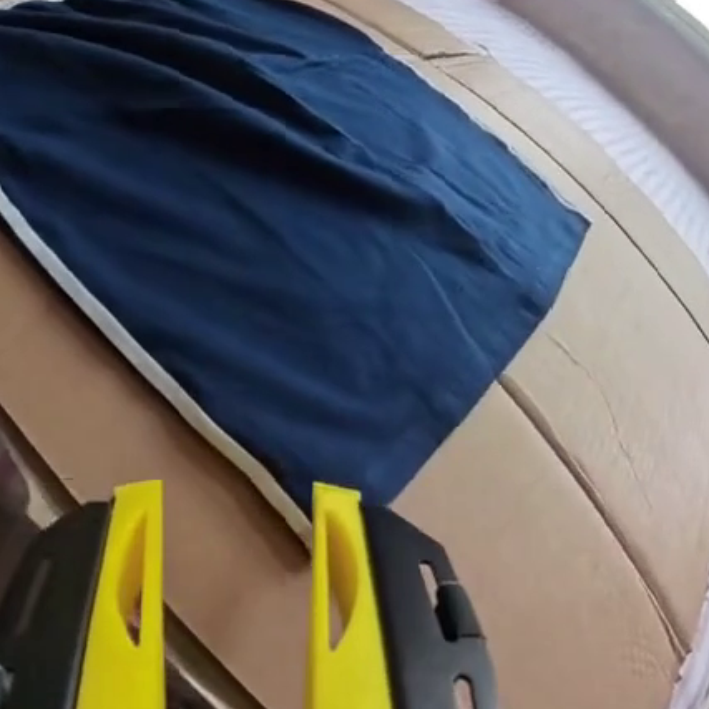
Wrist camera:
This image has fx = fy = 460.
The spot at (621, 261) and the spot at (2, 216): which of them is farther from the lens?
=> The spot at (621, 261).
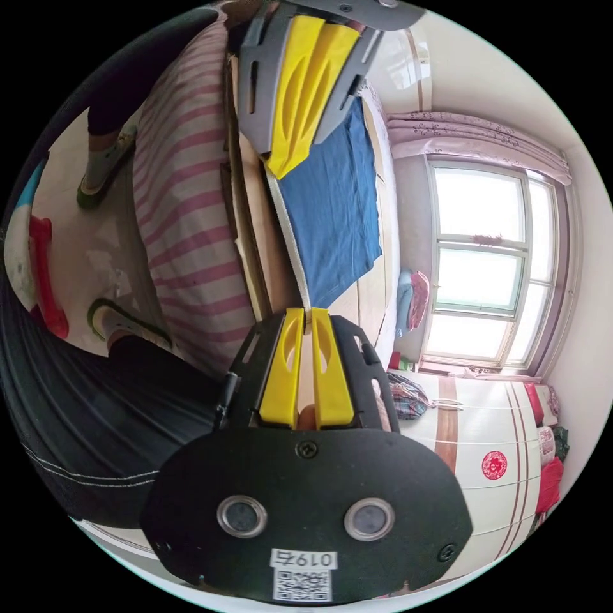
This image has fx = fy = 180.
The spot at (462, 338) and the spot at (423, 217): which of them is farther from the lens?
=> The spot at (462, 338).
